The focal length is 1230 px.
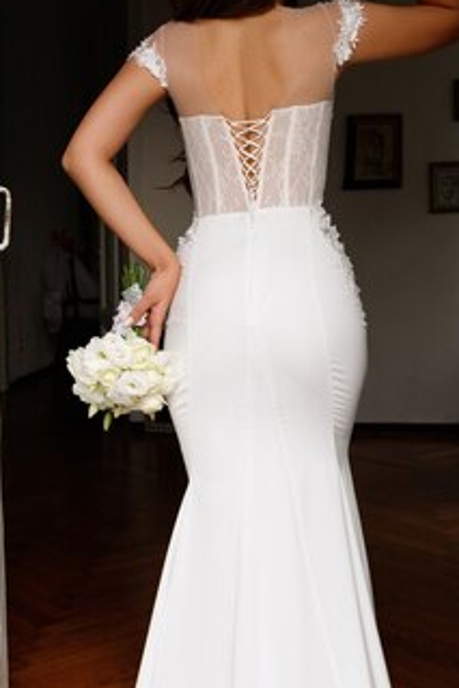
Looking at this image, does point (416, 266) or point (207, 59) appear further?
point (416, 266)

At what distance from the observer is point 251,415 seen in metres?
2.05

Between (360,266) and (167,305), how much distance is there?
5.49m

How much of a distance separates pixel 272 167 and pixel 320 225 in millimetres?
131

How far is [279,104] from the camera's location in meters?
2.04

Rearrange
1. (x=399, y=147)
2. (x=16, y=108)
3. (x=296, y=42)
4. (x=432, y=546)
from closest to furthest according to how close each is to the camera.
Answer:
(x=296, y=42)
(x=432, y=546)
(x=399, y=147)
(x=16, y=108)

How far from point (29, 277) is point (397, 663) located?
7.05 metres

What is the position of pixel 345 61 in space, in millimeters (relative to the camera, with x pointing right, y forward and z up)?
(192, 2071, 464)

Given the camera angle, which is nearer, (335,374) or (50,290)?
(335,374)

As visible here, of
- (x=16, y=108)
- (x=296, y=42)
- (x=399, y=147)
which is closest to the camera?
(x=296, y=42)

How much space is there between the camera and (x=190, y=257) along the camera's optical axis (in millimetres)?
2102

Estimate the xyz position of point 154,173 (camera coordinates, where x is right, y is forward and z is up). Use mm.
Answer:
(-450, 7457, 1012)

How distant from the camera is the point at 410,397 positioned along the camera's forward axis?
7.54 meters

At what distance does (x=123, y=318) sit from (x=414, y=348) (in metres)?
5.60

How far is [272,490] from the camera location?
204cm

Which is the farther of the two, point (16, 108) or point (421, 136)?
point (16, 108)

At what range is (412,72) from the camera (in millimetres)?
7401

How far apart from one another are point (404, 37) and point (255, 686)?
110 cm

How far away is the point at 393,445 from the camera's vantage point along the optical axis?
7.03 metres

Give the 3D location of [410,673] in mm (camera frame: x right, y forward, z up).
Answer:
(473, 3161, -860)

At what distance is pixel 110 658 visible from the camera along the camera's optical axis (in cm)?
330

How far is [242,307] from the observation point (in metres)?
2.03

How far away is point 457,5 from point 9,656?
212cm
